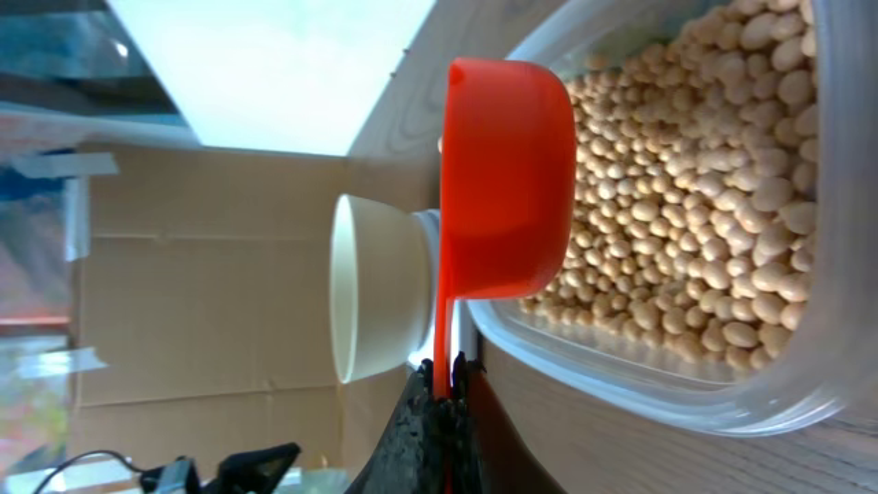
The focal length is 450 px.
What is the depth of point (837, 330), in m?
0.07
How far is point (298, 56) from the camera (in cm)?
62.1
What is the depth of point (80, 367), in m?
0.98
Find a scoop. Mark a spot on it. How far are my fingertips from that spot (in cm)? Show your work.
Where the fingertips would meet: at (433, 408), depth ≈ 9.5 cm
Scoop: at (511, 128), depth ≈ 9.2 cm
Ahead = object depth - fingertip depth = 9.2 - 9.5 = -0.3 cm
Right of the fingertips ≈ 1.6 cm
Down from the fingertips ≈ -5.9 cm
Total distance = √(ahead² + right² + down²) = √((-0.3)² + 1.6² + (-5.9)²) = 6.1 cm
